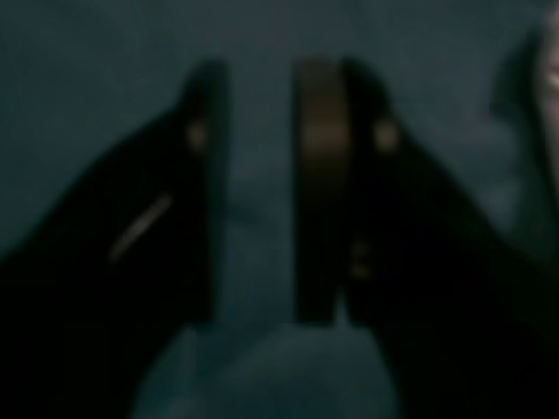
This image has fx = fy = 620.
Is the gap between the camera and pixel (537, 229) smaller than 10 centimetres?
No
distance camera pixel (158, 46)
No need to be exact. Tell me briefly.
In camera coordinates, pixel (158, 46) has a depth of 14 centimetres.
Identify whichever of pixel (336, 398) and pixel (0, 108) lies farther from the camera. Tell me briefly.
Of pixel (336, 398) and pixel (0, 108), the one with the larger depth is pixel (336, 398).
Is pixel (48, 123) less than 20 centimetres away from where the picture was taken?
Yes
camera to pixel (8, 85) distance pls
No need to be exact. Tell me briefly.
The z-distance from the camera to pixel (8, 85) is 14 centimetres.
